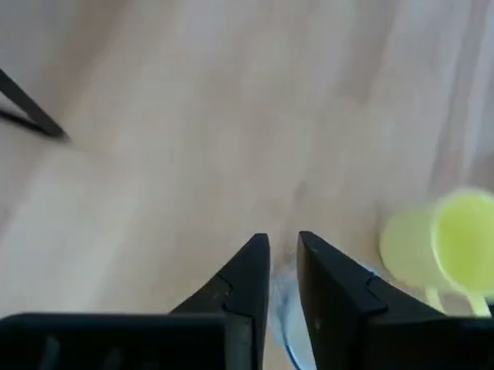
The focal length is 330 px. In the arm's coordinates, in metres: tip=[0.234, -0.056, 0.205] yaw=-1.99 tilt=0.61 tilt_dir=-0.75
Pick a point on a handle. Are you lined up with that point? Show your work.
Handle: pixel (478, 301)
Where the gripper would land, going straight down: (205, 259)
Offset right in the picture ≈ 0.205 m
Offset up in the picture ≈ -0.035 m
Picture right, in the arm's axes = (cos(yaw), sin(yaw)) = (cos(-1.99), sin(-1.99)) = (-0.407, -0.913)
Picture up, in the arm's axes = (-sin(yaw), cos(yaw)) = (0.913, -0.407)
Move = offset right · picture right + offset up · picture up = 0.205 · (-0.407, -0.913) + (-0.035) · (0.913, -0.407) = (-0.115, -0.173) m
Goal = tip + move = (0.234, -0.056) + (-0.115, -0.173) = (0.119, -0.229) m
Distance to move = √((-0.115)² + (-0.173)²) = 0.208 m
Lined up (within 0.02 m)? 0.208 ≥ 0.02, so no
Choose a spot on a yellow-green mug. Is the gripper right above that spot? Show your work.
Yellow-green mug: pixel (452, 241)
Where the gripper would land, going straight down: (205, 259)
Offset right in the picture ≈ 0.233 m
Offset up in the picture ≈ 0.016 m
Picture right, in the arm's axes = (cos(yaw), sin(yaw)) = (cos(-1.99), sin(-1.99)) = (-0.407, -0.913)
Picture up, in the arm's axes = (-sin(yaw), cos(yaw)) = (0.913, -0.407)
Move = offset right · picture right + offset up · picture up = 0.233 · (-0.407, -0.913) + 0.016 · (0.913, -0.407) = (-0.080, -0.219) m
Goal = tip + move = (0.234, -0.056) + (-0.080, -0.219) = (0.154, -0.275) m
Distance to move = √((-0.080)² + (-0.219)²) = 0.233 m
Lined up (within 0.02 m)? 0.233 ≥ 0.02, so no
